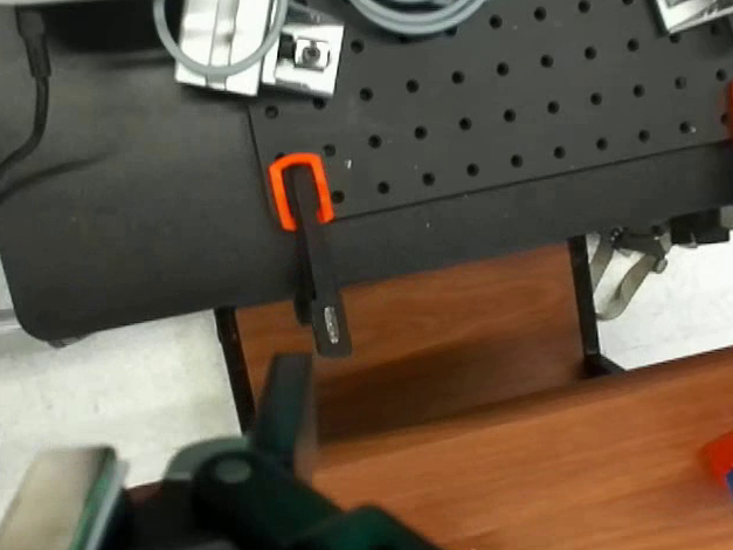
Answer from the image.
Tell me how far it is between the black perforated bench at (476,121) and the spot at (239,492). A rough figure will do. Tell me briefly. Around 39 cm.
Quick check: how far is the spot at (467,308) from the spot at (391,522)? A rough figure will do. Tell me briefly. 117 cm
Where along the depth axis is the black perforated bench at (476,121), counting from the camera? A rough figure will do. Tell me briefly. Around 48 cm.
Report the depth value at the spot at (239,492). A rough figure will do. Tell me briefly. 11 cm or so.
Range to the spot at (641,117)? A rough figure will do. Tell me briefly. About 49 cm from the camera.
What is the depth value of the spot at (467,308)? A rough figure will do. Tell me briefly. 126 cm.
